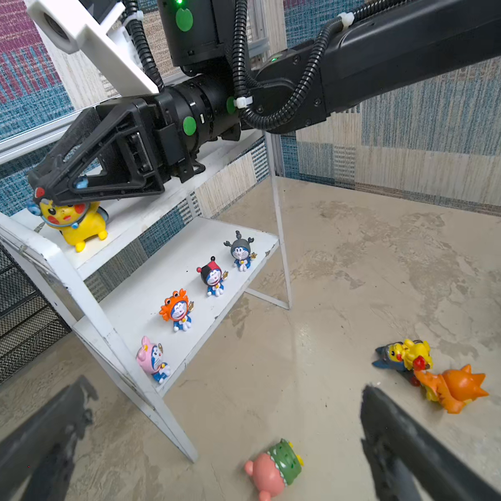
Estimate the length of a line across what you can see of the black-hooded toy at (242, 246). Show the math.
True span ≈ 4.7 cm
Endpoints: (236, 235), (251, 264)
Apparent span = √((251 - 236)² + (264 - 235)²) = 33 px
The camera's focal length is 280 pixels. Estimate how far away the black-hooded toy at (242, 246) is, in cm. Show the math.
Distance from the camera = focal length × true span / apparent span = 280 × 4.7 / 33 = 39.9 cm
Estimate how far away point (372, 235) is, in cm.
65.0
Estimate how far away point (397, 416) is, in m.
0.075
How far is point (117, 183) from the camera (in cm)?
22.7
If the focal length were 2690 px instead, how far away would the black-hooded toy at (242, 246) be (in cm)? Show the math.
Distance from the camera = focal length × true span / apparent span = 2690 × 4.7 / 33 = 383.1 cm
